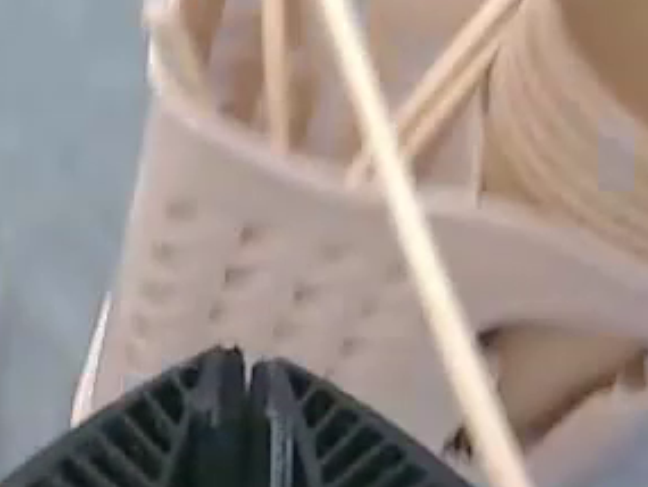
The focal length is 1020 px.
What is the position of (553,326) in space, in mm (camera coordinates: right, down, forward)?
(49, 18, 221)

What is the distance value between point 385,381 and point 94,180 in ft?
0.524

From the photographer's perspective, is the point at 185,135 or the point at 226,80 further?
the point at 226,80

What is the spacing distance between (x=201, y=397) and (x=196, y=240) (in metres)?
0.096

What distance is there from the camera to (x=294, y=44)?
0.253 metres

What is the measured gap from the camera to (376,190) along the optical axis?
189 mm

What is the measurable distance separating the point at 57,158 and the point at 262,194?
192mm

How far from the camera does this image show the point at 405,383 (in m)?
0.250

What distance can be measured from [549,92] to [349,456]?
0.326ft

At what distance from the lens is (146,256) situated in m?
0.227

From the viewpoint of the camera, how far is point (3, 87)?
0.375 meters

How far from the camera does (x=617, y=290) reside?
20.3 cm

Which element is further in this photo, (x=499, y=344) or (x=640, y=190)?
(x=499, y=344)

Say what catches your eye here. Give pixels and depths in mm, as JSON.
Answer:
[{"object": "beige perforated basket", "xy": [308, 262], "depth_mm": 212}]

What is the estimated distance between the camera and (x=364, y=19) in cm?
24.9

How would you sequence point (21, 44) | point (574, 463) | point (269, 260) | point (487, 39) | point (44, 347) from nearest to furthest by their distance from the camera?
point (269, 260)
point (487, 39)
point (574, 463)
point (44, 347)
point (21, 44)

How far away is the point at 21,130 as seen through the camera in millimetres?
367

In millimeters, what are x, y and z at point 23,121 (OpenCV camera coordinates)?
(-109, -44, 370)
